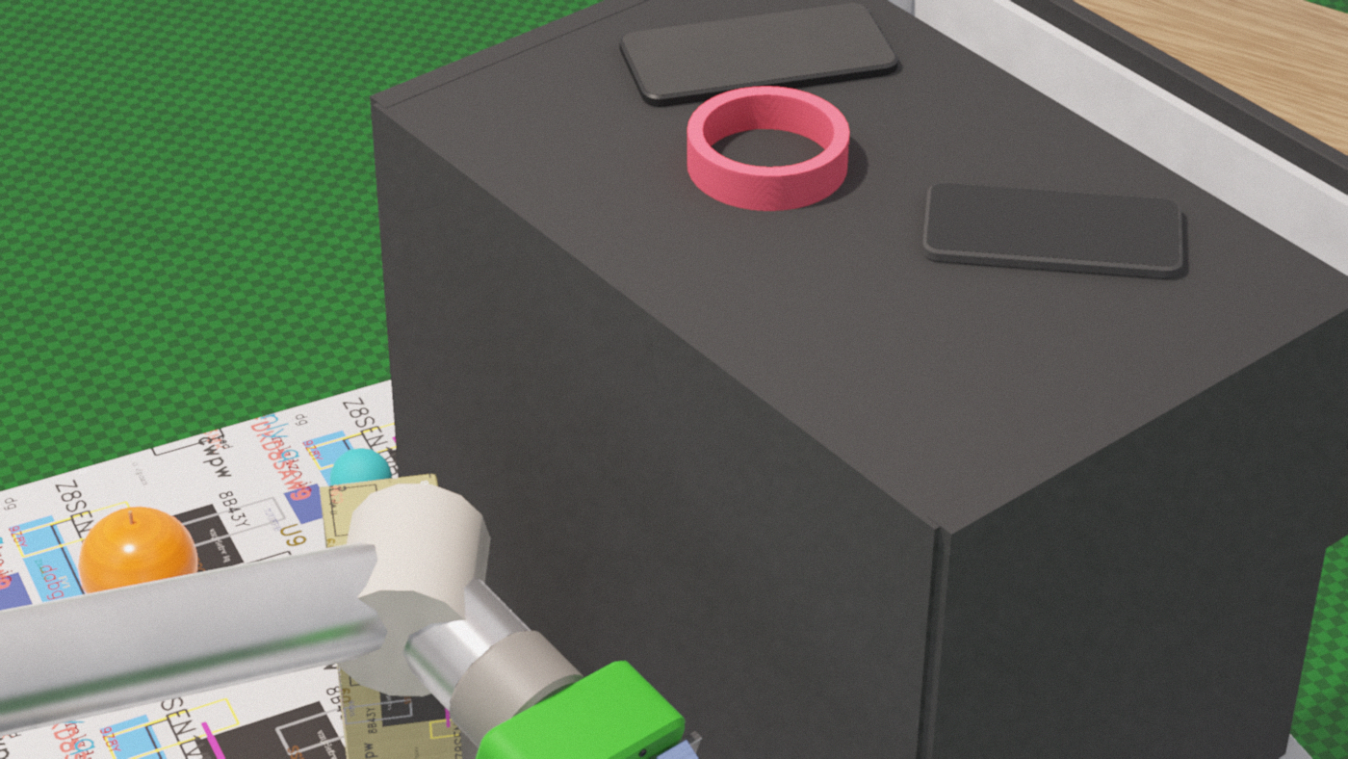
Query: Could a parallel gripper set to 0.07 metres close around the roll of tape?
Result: No
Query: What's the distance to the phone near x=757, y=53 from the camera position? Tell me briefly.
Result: It's roughly 1.72 metres from the lens.
